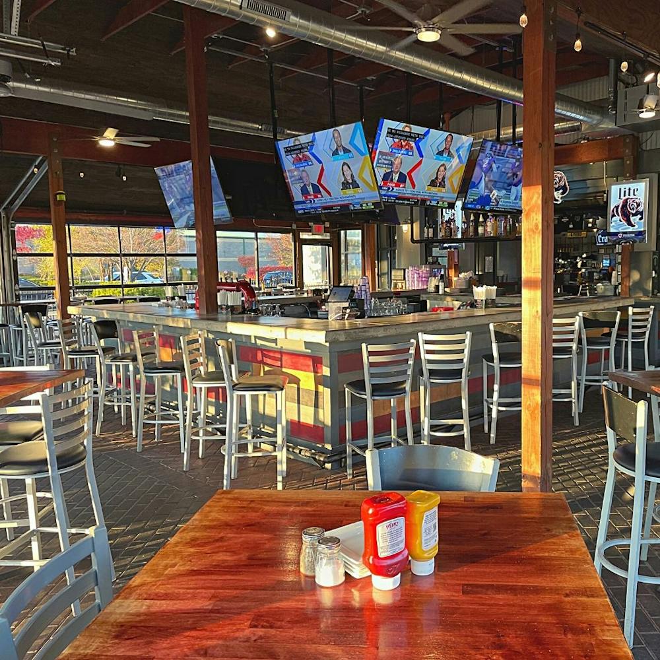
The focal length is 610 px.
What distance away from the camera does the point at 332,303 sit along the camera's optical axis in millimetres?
5867

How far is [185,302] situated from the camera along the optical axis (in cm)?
798

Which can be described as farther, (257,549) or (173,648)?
(257,549)

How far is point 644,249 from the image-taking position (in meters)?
9.49

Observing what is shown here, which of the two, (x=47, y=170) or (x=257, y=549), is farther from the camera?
(x=47, y=170)

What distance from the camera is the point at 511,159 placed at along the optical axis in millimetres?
8266

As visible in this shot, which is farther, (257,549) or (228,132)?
(228,132)

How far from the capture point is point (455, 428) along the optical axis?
5871mm

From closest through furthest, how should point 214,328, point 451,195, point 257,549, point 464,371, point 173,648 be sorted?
point 173,648 → point 257,549 → point 464,371 → point 214,328 → point 451,195

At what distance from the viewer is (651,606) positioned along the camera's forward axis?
9.12ft

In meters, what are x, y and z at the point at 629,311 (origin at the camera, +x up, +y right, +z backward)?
(0.21, 3.42, -6.92)

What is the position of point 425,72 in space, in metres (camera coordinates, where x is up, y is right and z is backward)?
(2.60, 0.96, -6.13)

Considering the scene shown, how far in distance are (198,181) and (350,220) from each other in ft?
7.34

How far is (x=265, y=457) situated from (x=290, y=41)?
16.1 ft

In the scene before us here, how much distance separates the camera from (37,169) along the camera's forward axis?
35.5 ft

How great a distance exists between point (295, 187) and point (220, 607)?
6300 mm

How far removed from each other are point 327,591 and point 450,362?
12.6 ft

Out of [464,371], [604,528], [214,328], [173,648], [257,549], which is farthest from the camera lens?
[214,328]

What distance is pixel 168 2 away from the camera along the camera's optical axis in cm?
692

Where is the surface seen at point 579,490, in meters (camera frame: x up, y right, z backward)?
(-1.12, 1.74, -4.24)

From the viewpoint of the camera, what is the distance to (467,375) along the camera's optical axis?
509cm

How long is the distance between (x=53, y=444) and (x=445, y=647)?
7.52 ft

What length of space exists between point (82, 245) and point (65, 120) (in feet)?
13.3
